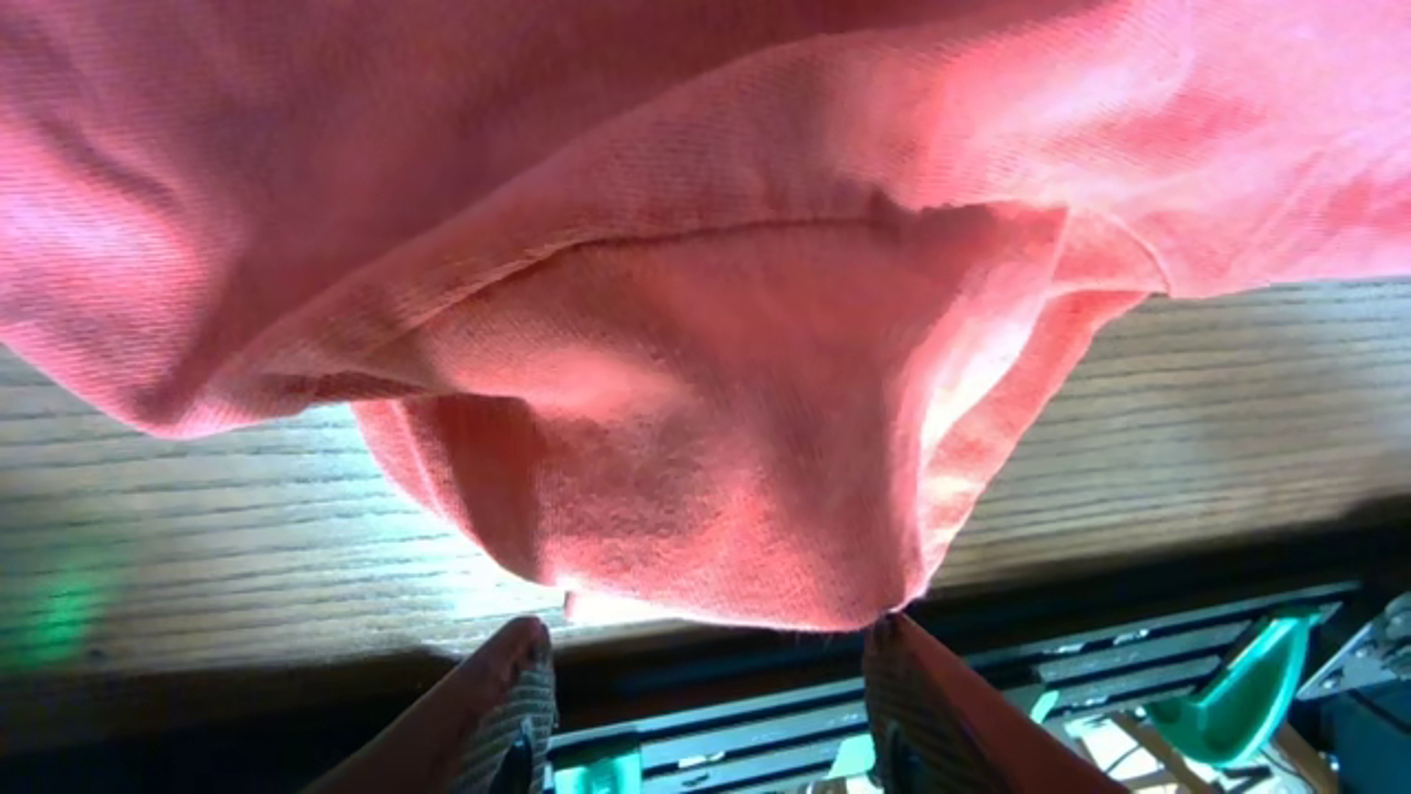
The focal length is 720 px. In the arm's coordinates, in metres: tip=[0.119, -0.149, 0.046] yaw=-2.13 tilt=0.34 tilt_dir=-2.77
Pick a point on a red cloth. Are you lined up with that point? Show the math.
Red cloth: at (697, 254)
Going straight down, the gripper lands at: (668, 532)
Offset right in the image ≈ 0.009 m
Offset up in the image ≈ 0.039 m
Image right, in the arm's axes = (cos(yaw), sin(yaw)) = (cos(-2.13), sin(-2.13)) = (-0.531, -0.848)
Image up, in the arm's axes = (-sin(yaw), cos(yaw)) = (0.848, -0.531)
Move = offset right * image right + offset up * image up = 0.009 * (-0.531, -0.848) + 0.039 * (0.848, -0.531) = (0.028, -0.028) m
Target = tip + move = (0.119, -0.149) + (0.028, -0.028) = (0.147, -0.177) m
Length of the move = sqrt(0.028^2 + (-0.028)^2) = 0.040 m
Lined up (within 0.02 m)? 0.040 >= 0.02, so no
